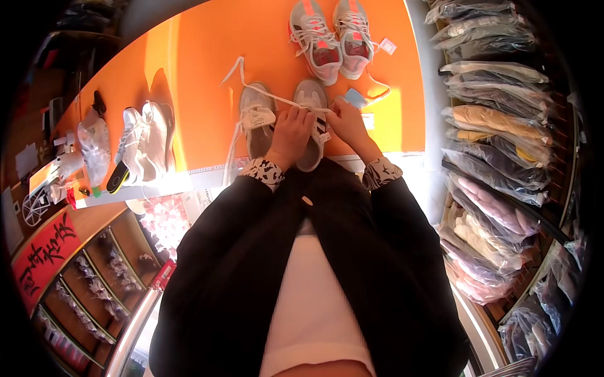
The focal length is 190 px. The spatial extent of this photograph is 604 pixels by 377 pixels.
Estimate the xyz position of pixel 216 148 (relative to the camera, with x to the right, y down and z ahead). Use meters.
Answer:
(-0.244, -0.132, 0.529)

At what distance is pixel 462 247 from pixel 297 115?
1.548m

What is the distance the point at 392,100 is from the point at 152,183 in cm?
77.1

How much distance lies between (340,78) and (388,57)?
0.182 m

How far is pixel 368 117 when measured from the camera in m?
0.497

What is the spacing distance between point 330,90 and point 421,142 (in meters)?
0.334

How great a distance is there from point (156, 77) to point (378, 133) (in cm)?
74.7

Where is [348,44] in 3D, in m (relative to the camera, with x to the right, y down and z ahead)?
(0.133, -0.390, 0.384)

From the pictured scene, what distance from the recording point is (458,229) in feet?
3.843

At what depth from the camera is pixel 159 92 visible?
17.48 inches

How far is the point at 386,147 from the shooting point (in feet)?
1.741

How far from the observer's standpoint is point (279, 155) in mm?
391

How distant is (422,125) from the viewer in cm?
49.3

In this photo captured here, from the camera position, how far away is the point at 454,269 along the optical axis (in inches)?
43.87

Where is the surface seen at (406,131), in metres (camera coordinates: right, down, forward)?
(0.338, -0.190, 0.512)

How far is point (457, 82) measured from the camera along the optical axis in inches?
32.00

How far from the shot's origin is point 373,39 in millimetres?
404

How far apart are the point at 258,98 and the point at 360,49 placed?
304mm
